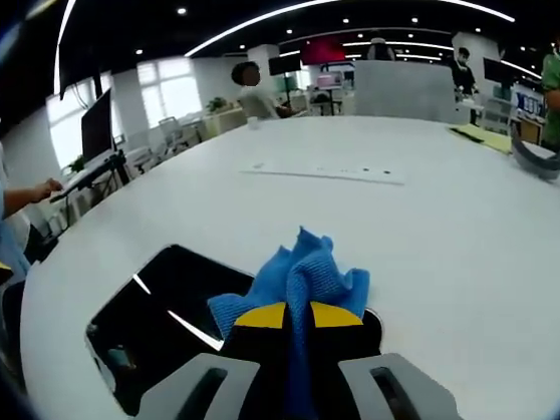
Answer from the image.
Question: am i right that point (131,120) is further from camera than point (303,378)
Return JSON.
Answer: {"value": true}

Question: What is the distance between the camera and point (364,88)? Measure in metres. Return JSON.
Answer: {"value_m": 0.759}

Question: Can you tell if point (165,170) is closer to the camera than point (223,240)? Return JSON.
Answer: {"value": false}

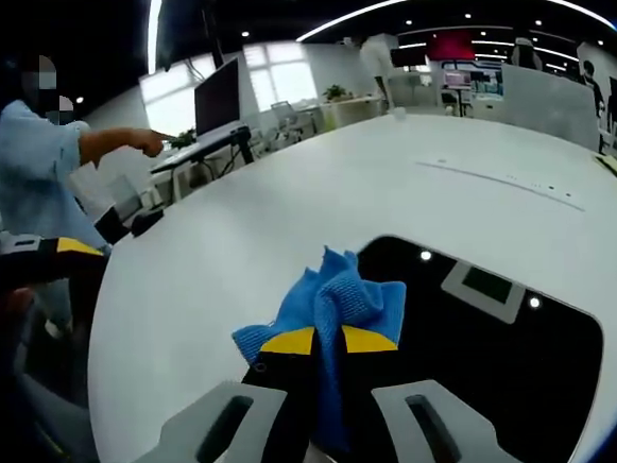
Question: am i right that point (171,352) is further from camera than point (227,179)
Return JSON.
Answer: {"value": false}

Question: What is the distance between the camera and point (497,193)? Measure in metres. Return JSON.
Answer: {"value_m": 0.209}

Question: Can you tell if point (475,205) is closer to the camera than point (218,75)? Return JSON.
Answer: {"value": true}

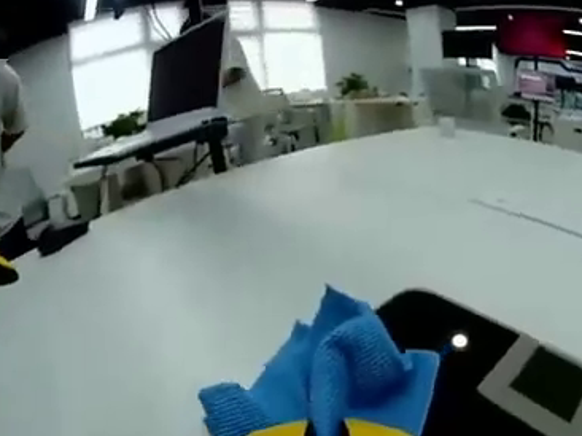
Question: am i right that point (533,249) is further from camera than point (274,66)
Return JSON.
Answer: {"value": false}

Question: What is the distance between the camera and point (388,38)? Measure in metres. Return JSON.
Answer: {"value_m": 5.936}

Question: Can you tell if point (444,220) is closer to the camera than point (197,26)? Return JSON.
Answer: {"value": true}

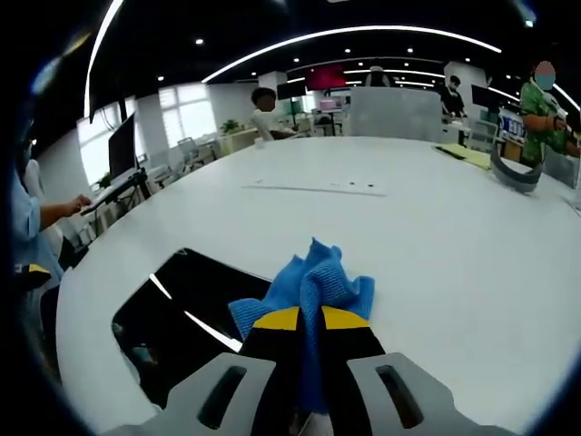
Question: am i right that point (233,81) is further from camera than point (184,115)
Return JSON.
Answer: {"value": true}

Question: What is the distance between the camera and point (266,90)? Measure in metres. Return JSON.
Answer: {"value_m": 1.404}

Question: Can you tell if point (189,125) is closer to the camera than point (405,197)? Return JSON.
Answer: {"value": false}

